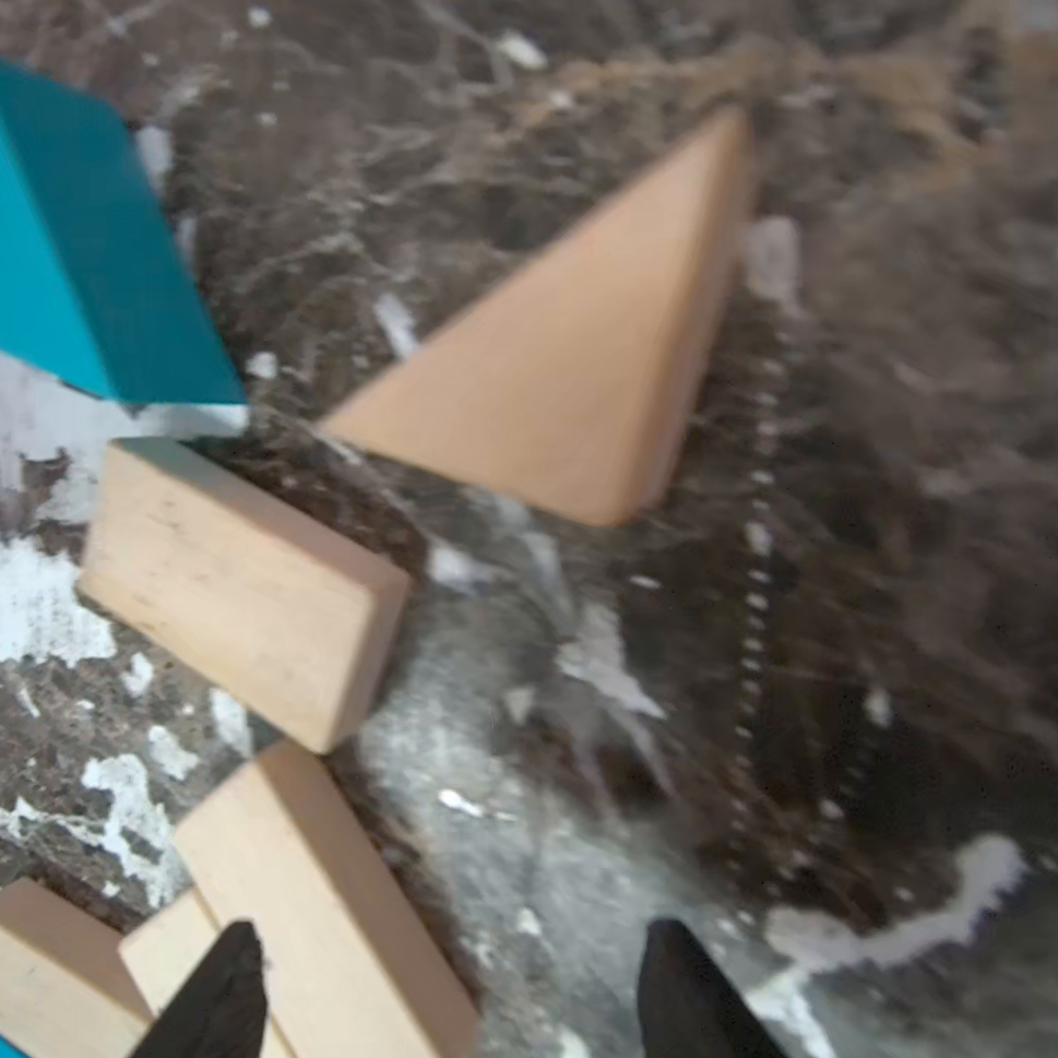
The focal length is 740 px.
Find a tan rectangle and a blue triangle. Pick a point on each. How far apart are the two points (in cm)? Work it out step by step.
Tan rectangle: pixel (226, 574), depth ≈ 12.3 cm
Blue triangle: pixel (73, 287), depth ≈ 11.0 cm
Offset in the image plane ≈ 4.5 cm
Depth offset = 12.3 - 11.0 = 1.3 cm
Distance = sqrt(offset in the image plane^2 + depth offset^2) = sqrt(4.5^2 + 1.3^2) = 4.7 cm
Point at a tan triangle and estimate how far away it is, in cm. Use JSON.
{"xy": [538, 401], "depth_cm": 8.1}
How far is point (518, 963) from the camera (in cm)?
12.8
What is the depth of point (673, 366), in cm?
7.9
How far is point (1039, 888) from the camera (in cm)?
9.3
